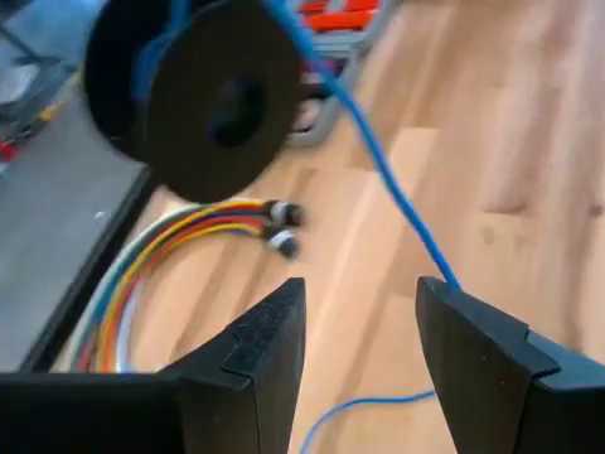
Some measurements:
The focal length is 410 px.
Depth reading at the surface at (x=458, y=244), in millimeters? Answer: 310 millimetres
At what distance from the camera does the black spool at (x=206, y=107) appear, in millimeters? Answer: 121 millimetres
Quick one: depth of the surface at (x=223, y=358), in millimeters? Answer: 64 millimetres
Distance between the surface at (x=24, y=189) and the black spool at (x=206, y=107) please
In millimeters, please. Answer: 2707 millimetres
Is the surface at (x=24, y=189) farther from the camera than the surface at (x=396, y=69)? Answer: yes
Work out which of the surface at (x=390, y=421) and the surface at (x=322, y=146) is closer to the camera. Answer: the surface at (x=390, y=421)
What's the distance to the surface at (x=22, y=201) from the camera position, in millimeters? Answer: 2287 millimetres
